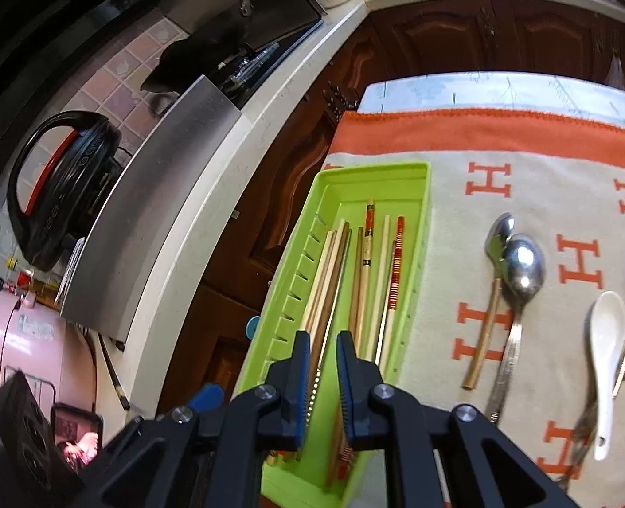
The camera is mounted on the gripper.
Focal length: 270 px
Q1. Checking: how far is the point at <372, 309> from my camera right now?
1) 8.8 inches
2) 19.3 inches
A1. 1

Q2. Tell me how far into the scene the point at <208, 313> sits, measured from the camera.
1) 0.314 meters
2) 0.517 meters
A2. 1

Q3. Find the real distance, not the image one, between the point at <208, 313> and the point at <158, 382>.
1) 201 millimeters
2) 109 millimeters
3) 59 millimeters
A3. 2

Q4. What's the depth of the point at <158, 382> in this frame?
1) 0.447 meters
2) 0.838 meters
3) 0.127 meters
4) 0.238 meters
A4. 4

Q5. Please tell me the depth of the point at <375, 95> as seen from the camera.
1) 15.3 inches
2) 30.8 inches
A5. 1

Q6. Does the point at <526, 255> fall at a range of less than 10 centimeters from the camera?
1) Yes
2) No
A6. 2

